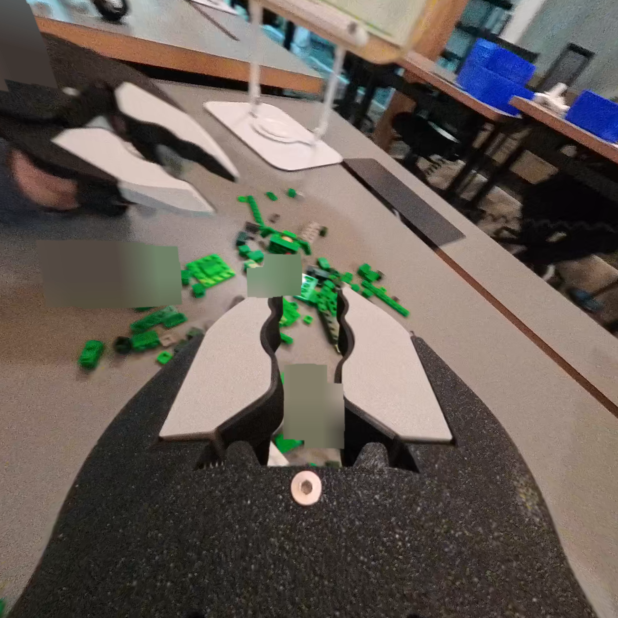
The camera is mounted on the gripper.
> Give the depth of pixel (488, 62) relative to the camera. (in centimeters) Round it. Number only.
136
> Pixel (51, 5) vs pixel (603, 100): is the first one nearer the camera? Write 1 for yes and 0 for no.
1
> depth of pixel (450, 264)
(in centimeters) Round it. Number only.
39
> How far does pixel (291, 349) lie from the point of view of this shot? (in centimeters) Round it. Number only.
22
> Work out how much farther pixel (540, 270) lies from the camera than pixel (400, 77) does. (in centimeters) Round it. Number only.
33
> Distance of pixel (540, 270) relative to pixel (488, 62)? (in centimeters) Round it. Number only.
135
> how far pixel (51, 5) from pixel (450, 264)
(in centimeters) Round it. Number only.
72
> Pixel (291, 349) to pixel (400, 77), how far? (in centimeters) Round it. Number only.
201
